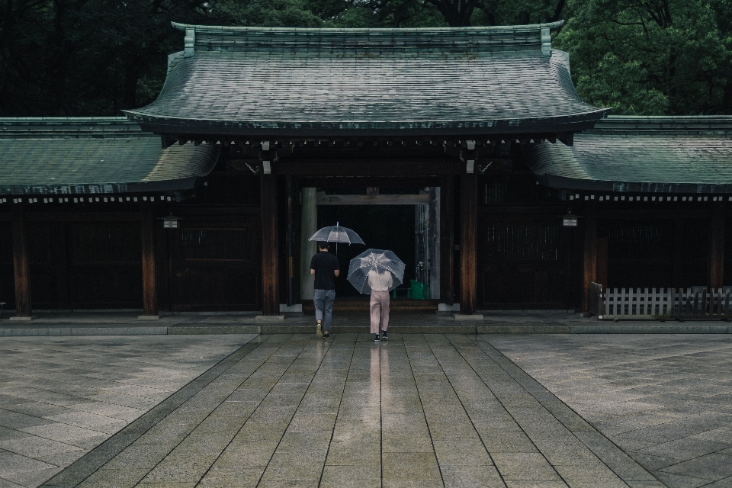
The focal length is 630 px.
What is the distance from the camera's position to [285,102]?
49.8 ft

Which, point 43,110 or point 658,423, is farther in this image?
point 43,110

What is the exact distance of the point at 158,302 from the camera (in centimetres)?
1633

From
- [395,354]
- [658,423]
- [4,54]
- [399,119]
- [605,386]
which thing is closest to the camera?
[658,423]

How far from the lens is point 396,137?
540 inches

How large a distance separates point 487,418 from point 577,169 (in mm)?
9803

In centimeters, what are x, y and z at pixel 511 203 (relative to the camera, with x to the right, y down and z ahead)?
(368, -103, 1605)

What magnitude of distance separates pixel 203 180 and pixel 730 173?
41.8ft

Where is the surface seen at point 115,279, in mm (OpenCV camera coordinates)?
(-6509, 921, 16469)

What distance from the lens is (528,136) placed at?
13766 millimetres

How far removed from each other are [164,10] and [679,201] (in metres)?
25.3

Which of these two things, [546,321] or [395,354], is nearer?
[395,354]

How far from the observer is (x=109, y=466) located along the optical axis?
5.55m

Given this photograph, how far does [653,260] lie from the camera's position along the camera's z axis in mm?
16188

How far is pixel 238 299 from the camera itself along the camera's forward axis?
640 inches

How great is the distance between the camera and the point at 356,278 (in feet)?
39.6

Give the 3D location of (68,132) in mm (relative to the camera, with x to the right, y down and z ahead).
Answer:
(-8200, -3076, 17453)

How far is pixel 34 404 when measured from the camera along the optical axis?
25.2 feet

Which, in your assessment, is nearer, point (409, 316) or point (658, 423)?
point (658, 423)

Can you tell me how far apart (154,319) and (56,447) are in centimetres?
925

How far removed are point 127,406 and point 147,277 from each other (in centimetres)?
815

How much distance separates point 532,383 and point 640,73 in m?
18.5

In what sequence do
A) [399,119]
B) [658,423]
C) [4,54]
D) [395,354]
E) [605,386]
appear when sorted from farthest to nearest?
[4,54], [399,119], [395,354], [605,386], [658,423]
